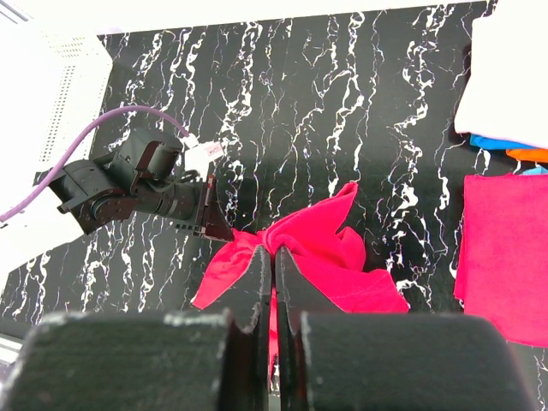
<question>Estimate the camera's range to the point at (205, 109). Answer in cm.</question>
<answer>69 centimetres.</answer>
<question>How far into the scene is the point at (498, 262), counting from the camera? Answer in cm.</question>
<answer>45 centimetres.</answer>
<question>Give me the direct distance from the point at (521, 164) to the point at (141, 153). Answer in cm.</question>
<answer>55 centimetres.</answer>
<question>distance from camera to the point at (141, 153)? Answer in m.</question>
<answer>0.42 metres.</answer>
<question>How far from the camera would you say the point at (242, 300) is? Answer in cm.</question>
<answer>9 centimetres.</answer>
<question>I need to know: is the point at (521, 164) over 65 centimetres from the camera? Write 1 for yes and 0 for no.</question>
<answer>0</answer>
